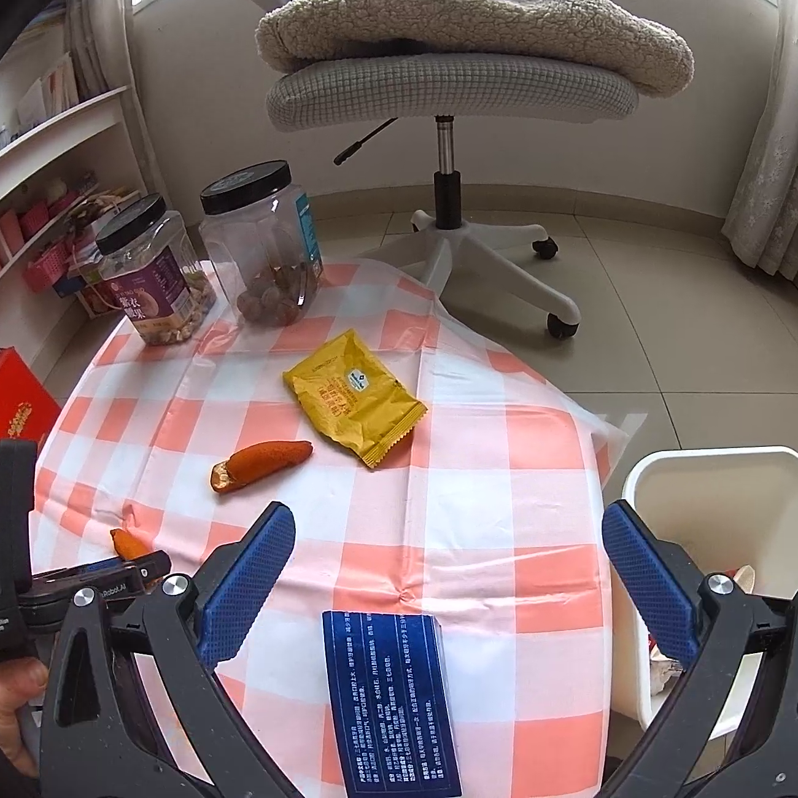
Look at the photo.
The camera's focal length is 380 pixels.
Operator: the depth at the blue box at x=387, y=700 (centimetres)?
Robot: about 13.4 centimetres
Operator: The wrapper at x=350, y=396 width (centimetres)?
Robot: about 7.3 centimetres
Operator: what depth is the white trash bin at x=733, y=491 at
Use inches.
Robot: about 10.6 inches
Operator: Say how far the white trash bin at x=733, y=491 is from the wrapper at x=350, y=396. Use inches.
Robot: about 13.8 inches
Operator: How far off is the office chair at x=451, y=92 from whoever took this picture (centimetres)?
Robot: about 28.8 centimetres
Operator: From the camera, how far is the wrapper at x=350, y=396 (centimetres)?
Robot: about 28.9 centimetres
